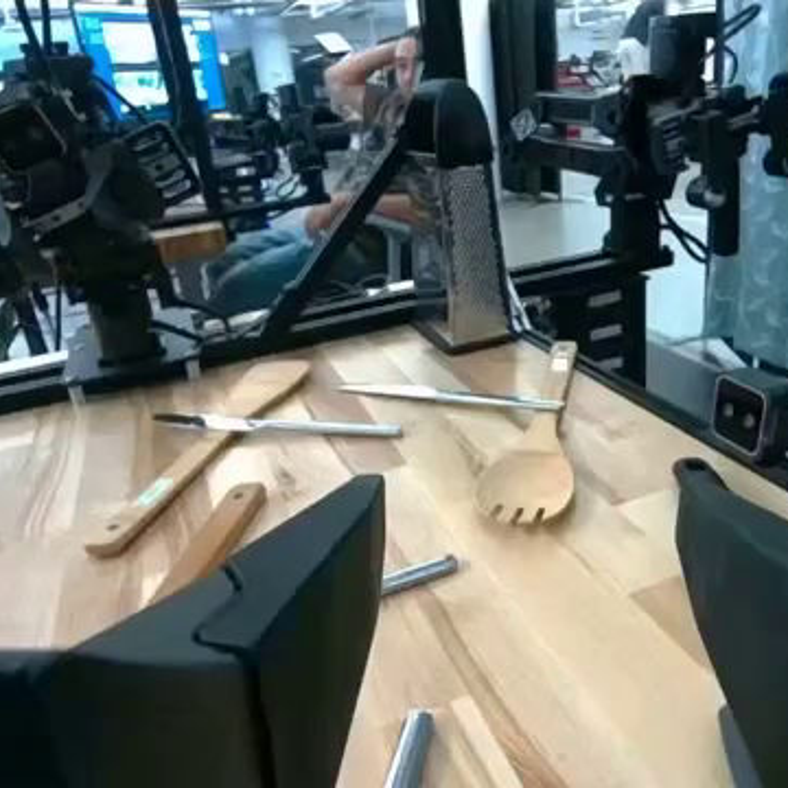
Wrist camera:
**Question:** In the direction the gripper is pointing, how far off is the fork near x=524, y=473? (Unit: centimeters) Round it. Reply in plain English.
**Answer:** 32 centimetres in the pointing direction.

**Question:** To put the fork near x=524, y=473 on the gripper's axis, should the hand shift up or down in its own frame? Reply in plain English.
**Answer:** Shift down.

